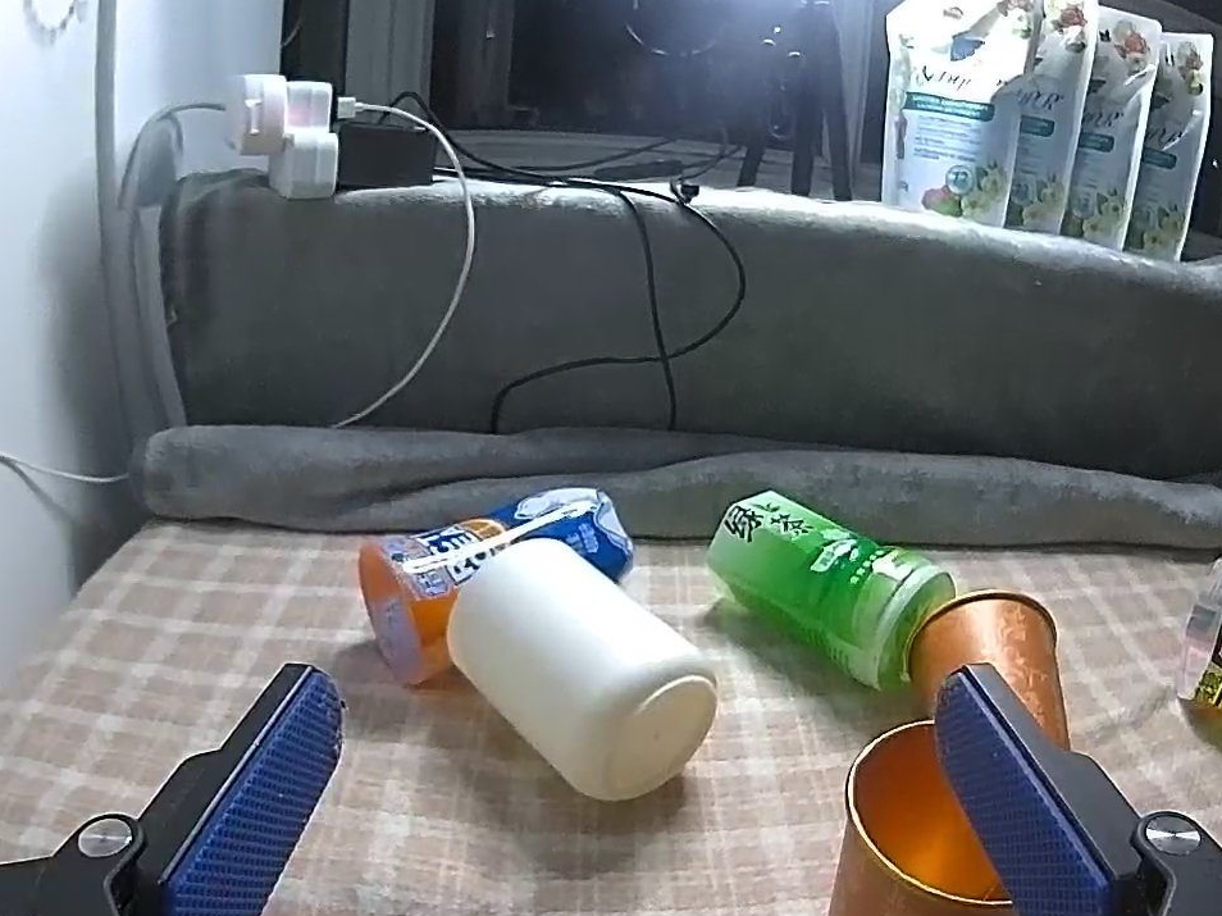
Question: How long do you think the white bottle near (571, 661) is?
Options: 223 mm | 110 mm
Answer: 110 mm

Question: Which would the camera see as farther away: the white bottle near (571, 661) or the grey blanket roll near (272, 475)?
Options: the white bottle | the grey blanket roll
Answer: the grey blanket roll

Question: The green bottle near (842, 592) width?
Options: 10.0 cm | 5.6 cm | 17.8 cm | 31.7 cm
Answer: 5.6 cm

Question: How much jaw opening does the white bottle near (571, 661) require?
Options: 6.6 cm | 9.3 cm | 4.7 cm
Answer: 6.6 cm

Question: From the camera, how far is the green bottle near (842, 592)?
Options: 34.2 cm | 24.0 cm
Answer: 34.2 cm

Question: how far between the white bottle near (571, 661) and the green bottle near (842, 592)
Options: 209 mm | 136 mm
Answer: 136 mm

